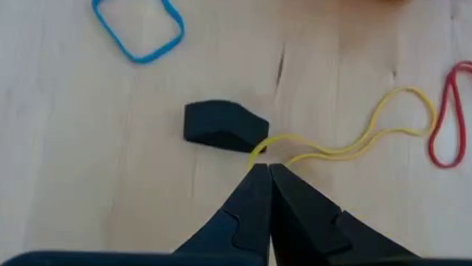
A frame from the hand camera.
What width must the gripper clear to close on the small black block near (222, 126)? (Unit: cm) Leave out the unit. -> 2.9
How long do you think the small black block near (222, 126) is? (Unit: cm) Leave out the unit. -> 5.3
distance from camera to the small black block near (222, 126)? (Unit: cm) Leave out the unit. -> 21.0
